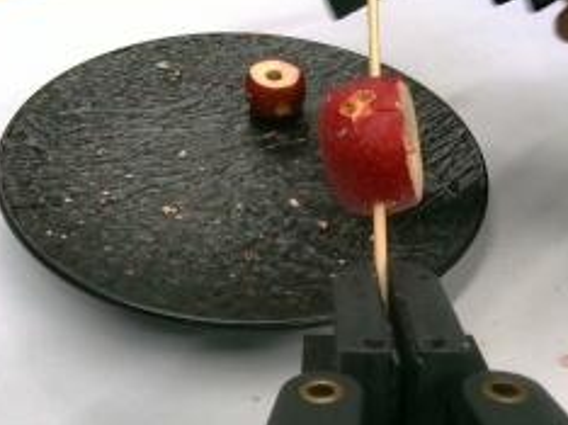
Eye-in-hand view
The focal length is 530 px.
Query: Across, is the fruit at pixel column 275, row 81 bigger than 10 mm?
a: Yes
b: No
Result: a
Query: Not the pixel distance, the real one: how far is the plate at pixel column 168, row 202 from the fruit at pixel column 275, row 81?
a: 250 mm
b: 52 mm
c: 87 mm
d: 148 mm
Result: c
